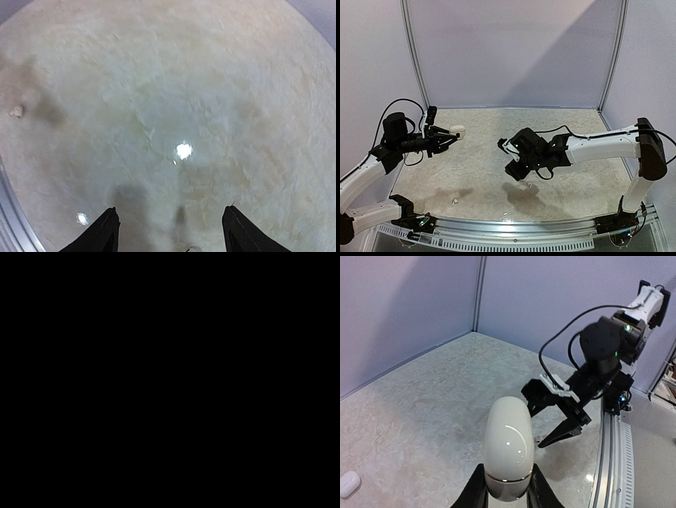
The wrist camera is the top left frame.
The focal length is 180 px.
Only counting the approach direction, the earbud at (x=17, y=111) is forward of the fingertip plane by 13.7cm.
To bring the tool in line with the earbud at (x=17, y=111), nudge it left.
